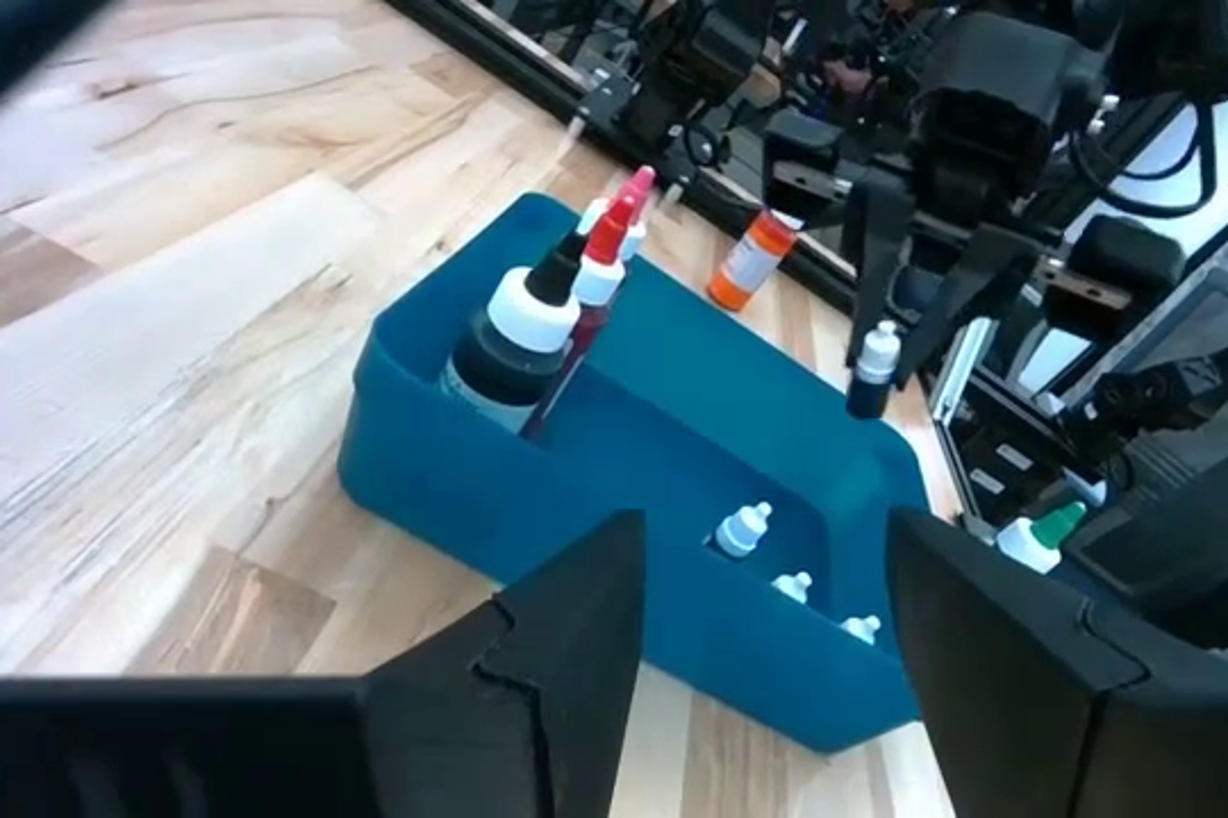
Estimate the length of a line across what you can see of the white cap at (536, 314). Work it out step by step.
Actual size ≈ 2.7 cm
Edges: (497, 292), (570, 334)
Size in the image = √((570 - 497)² + (334 - 292)²) = 84 px
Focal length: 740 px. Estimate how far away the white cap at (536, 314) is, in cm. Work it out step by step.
Distance = focal length · actual size / size in the image = 740 · 2.7 / 84 = 23.8 cm
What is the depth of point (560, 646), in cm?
6.6
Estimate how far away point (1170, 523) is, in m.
1.63
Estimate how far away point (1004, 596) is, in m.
0.07
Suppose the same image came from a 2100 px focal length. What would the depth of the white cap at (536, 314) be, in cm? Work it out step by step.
Distance = focal length · actual size / size in the image = 2100 · 2.7 / 84 = 67.5 cm
